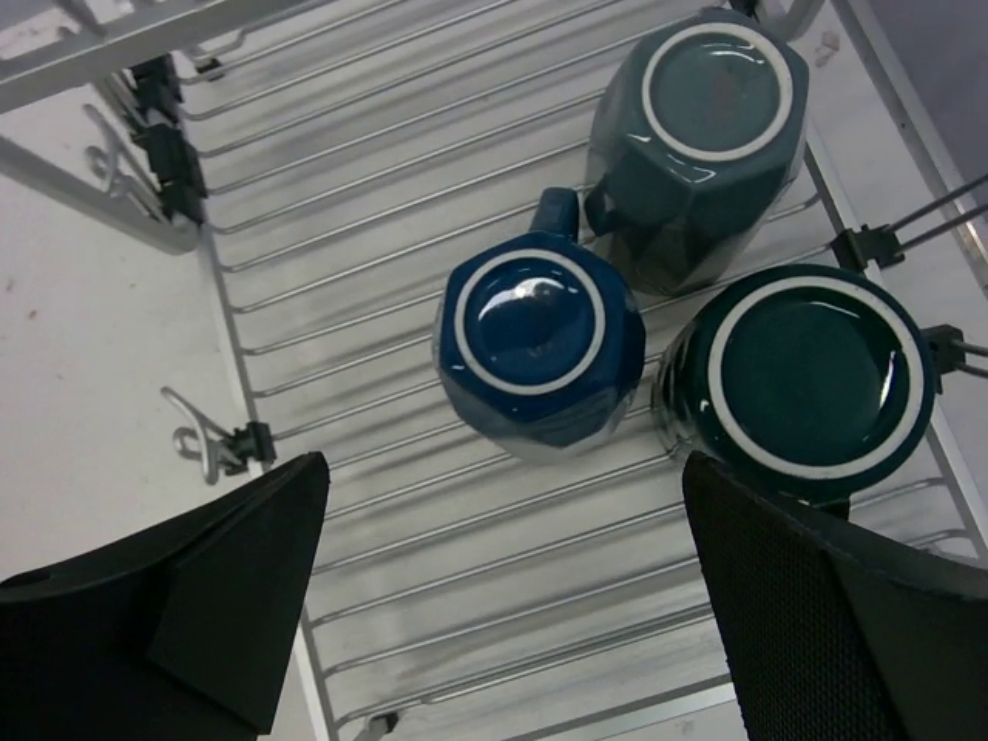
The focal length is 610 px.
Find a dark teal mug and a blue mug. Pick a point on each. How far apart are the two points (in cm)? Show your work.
Dark teal mug: at (800, 378), depth ~ 20.2 cm
Blue mug: at (541, 328), depth ~ 19.0 cm
Difference in the image plane ~ 8.9 cm
Depth difference = 20.2 - 19.0 = 1.2 cm
Distance = sqrt(difference in the image plane**2 + depth difference**2) = sqrt(8.9**2 + 1.2**2) = 9.0 cm
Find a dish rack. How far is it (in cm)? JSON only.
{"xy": [499, 598], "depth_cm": 33.3}
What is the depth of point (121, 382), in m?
0.374
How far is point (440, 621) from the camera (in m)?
0.335
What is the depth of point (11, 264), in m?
0.393
